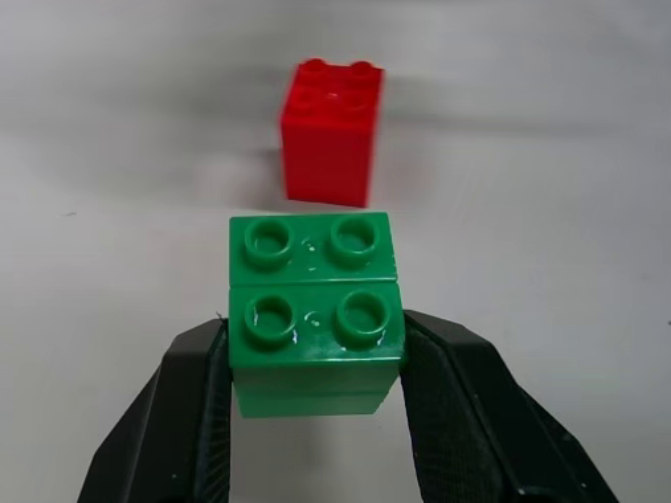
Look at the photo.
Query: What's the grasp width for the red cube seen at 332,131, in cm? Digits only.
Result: 3.0
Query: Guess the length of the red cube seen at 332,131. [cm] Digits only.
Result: 4.6
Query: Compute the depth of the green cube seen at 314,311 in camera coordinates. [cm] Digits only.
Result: 9.5
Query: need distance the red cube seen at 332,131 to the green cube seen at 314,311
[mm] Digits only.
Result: 91
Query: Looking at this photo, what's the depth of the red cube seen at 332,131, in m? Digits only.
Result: 0.165
